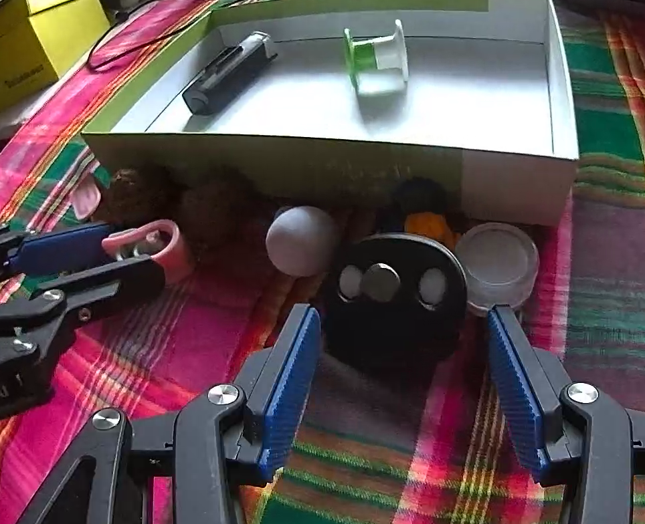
Input: Camera-wise, the spot at pixel [116, 416] or the spot at pixel [618, 224], which is closer? Format: JSON
Output: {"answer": "spot at pixel [116, 416]"}
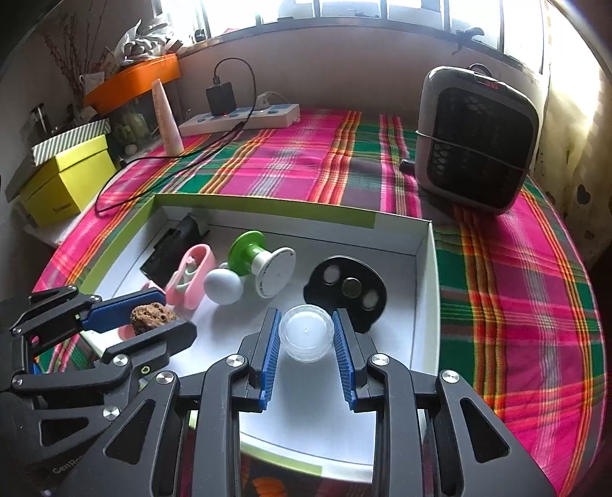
Input: Camera-wise, the spot at pixel [213, 120] or the spot at pixel [275, 154], which is closer? Format: JSON
Output: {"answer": "spot at pixel [275, 154]"}
